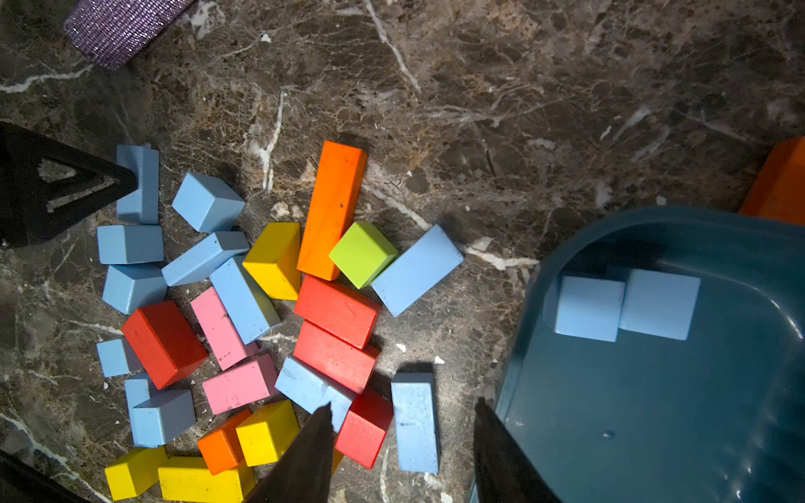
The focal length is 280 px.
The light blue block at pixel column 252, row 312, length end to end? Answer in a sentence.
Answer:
Along its longest axis, the light blue block at pixel column 252, row 312 measures 6.0 cm.
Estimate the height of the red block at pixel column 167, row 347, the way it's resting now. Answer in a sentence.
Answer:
The red block at pixel column 167, row 347 stands 3.0 cm high.
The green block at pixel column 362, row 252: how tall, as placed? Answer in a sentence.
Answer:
In this pose, the height of the green block at pixel column 362, row 252 is 2.9 cm.
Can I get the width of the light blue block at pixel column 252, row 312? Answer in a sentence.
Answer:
The physical width of the light blue block at pixel column 252, row 312 comes out to 3.3 cm.
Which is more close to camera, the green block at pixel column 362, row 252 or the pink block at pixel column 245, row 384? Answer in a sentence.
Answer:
Out of the green block at pixel column 362, row 252 and the pink block at pixel column 245, row 384, closest to the camera is the green block.
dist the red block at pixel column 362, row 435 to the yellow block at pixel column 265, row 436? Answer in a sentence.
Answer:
The real-world distance between the red block at pixel column 362, row 435 and the yellow block at pixel column 265, row 436 is approximately 7.7 cm.
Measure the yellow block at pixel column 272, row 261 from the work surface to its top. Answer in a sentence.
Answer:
The yellow block at pixel column 272, row 261 rises 2.8 cm from the work surface.
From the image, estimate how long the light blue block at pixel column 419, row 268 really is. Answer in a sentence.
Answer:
At its longest, the light blue block at pixel column 419, row 268 measures roughly 5.9 cm.
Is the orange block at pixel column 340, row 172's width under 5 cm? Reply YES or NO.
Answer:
YES
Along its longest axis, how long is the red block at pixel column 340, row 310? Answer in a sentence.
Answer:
Along its longest axis, the red block at pixel column 340, row 310 measures 5.9 cm.
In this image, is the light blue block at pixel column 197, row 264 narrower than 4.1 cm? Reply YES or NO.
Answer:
YES
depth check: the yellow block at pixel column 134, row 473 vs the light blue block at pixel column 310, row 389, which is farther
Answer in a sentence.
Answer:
In this photo, of the yellow block at pixel column 134, row 473 and the light blue block at pixel column 310, row 389, the more distant one is the yellow block.
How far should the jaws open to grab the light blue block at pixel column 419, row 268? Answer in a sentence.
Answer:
The light blue block at pixel column 419, row 268 is approximately 2.8 cm in width.
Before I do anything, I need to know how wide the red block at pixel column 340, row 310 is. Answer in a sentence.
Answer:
To grasp the red block at pixel column 340, row 310, the gripper must open about 3.3 cm.
